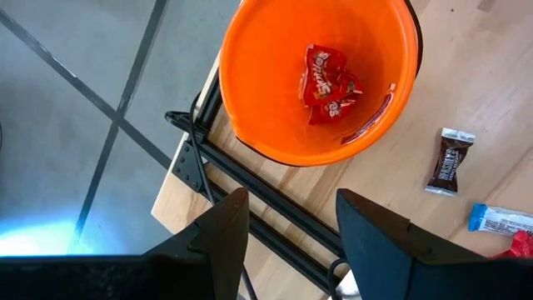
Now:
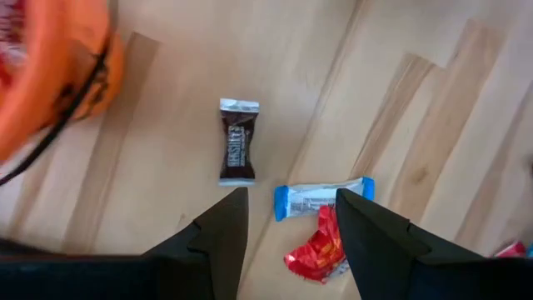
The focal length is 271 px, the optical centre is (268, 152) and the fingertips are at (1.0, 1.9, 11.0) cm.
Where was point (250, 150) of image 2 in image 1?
[457, 170]
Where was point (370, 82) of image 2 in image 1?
out of view
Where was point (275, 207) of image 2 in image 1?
[469, 218]
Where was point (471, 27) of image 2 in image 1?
out of view
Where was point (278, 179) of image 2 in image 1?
[476, 198]
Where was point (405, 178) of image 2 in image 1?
out of view
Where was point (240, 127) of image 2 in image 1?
[456, 151]
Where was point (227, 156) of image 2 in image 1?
[440, 170]
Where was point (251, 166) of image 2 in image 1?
[456, 182]
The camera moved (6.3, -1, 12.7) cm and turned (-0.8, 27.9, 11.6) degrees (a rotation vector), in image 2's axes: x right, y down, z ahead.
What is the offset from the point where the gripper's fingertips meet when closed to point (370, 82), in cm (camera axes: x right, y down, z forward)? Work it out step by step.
Same point in image 1: out of view, so can't triangulate
Depth ≈ 24.0 cm
Right of the camera = (x - centre x) * depth / focal length = (370 - 268) * 24.0 / 271 = 9.0 cm
Down from the camera = (y - centre y) * depth / focal length = (82 - 152) * 24.0 / 271 = -6.2 cm
From the fingertips = (right, down, depth) - fingertips = (9.0, -6.2, 24.0) - (1.0, 1.9, 11.0) = (8.0, -8.1, 13.0) cm
Would the fingertips close on that exact spot? no
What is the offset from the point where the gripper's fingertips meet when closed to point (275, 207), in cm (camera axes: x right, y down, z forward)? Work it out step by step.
Same point in image 1: (469, 218)
Lens distortion: too large to triangulate
Depth ≈ 23.9 cm
Right of the camera = (x - centre x) * depth / focal length = (275 - 268) * 23.9 / 271 = 0.6 cm
Down from the camera = (y - centre y) * depth / focal length = (207 - 152) * 23.9 / 271 = 4.9 cm
From the fingertips = (right, down, depth) - fingertips = (0.6, 4.9, 23.9) - (1.0, 1.9, 11.0) = (-0.4, 3.0, 12.9) cm
Would the fingertips close on that exact spot? no
